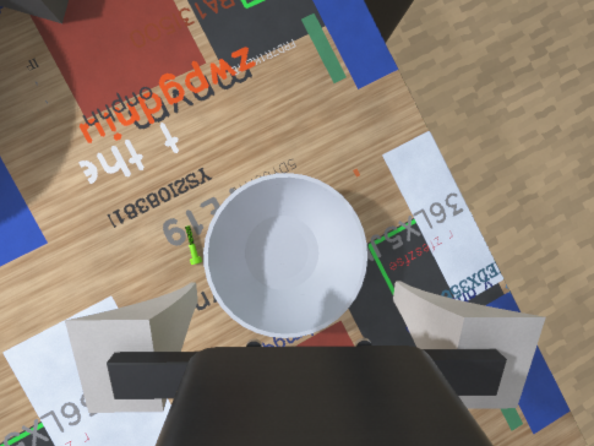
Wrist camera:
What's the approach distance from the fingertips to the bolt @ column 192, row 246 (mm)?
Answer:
97 mm
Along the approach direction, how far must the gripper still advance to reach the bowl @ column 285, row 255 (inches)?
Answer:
4.0 in
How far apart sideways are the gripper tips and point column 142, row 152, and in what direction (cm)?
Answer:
left: 12.4 cm
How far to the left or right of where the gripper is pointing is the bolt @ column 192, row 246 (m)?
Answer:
left: 0.080 m
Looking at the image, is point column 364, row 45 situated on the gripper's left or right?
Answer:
right
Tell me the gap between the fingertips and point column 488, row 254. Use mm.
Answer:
224 mm
